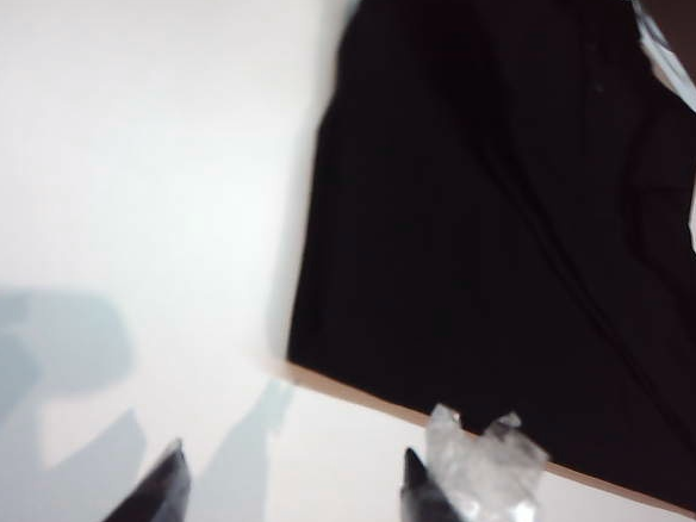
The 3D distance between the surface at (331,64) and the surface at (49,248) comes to 14.7 centimeters.
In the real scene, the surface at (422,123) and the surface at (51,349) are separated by 19.6 centimeters, point to point.
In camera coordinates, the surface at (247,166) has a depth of 19.8 centimeters.
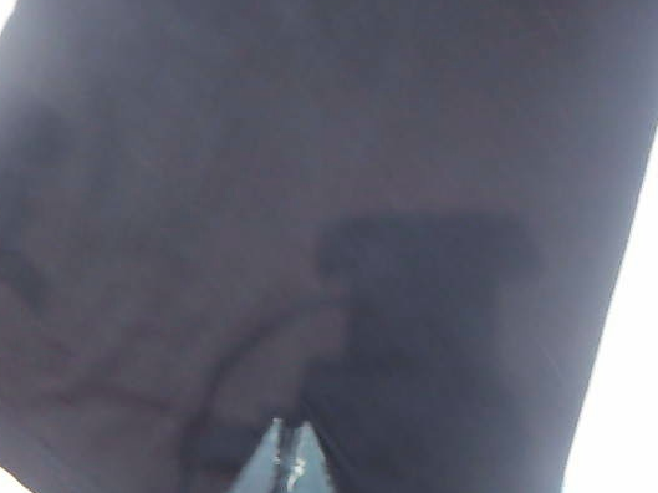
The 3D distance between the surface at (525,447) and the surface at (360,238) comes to 10.1 centimeters.
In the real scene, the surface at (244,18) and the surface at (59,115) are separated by 14.6 centimeters, point to point.
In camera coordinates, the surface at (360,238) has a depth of 24.0 centimeters.
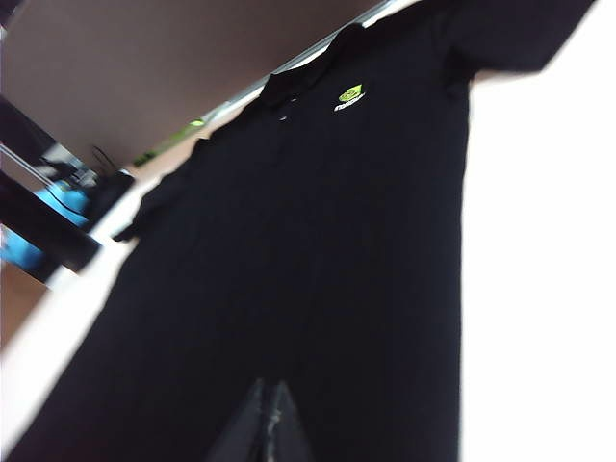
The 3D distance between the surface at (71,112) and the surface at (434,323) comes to 95.9 centimeters.
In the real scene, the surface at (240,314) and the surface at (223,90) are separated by 53.7 centimeters, point to point.
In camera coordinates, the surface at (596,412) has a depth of 16.2 centimeters.
